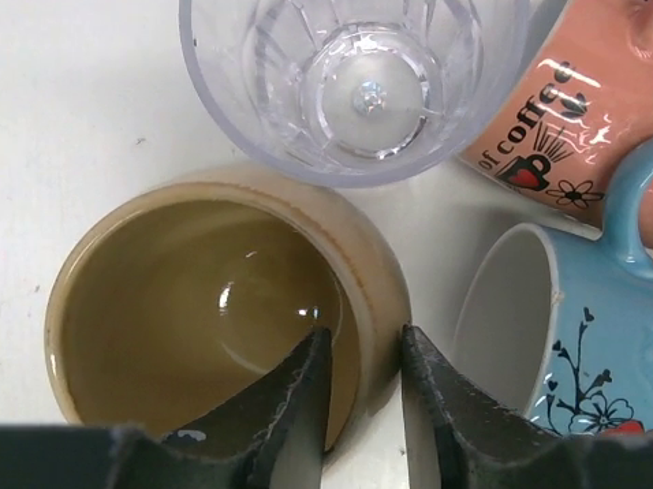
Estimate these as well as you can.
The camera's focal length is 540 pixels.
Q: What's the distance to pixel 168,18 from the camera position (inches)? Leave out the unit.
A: 9.0
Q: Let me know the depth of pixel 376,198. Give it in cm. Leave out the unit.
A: 21.6
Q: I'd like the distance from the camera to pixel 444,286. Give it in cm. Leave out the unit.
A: 21.2
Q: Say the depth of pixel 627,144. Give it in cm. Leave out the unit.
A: 14.2
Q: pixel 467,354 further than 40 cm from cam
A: no
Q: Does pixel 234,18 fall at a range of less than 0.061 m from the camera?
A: no
